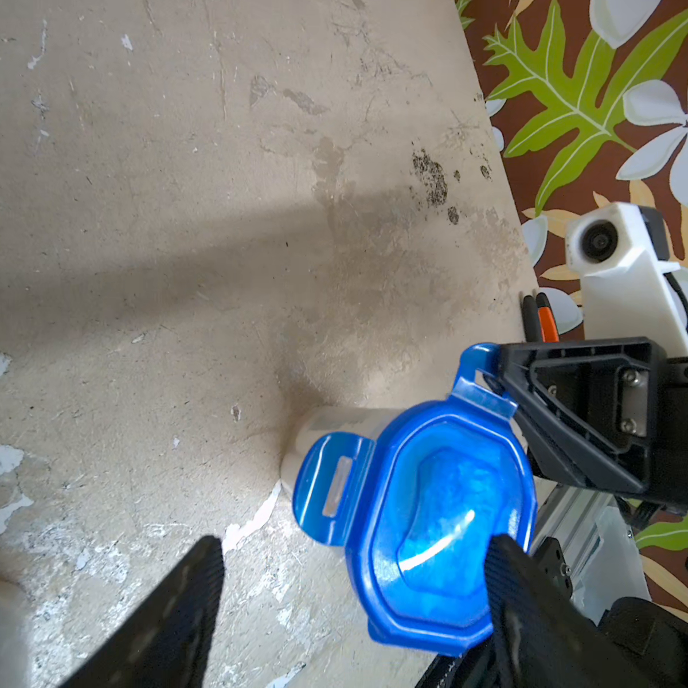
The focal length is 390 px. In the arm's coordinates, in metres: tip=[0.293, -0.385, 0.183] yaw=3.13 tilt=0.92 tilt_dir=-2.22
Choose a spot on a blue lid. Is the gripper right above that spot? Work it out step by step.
Blue lid: pixel (438, 485)
Where the gripper would land: (184, 487)
Offset right in the image ≈ 0.058 m
Offset up in the image ≈ 0.009 m
Image right, in the arm's axes = (cos(yaw), sin(yaw)) = (cos(3.13), sin(3.13)) = (-1.000, 0.012)
Image up, in the arm's axes = (-sin(yaw), cos(yaw)) = (-0.012, -1.000)
Move = offset right × image right + offset up × image up = 0.058 × (-1.000, 0.012) + 0.009 × (-0.012, -1.000) = (-0.058, -0.008) m
Target = tip + move = (0.293, -0.385) + (-0.058, -0.008) = (0.235, -0.393) m
Length of the move = √((-0.058)² + (-0.008)²) = 0.059 m
Lined up (within 0.02 m)? 0.059 ≥ 0.02, so no
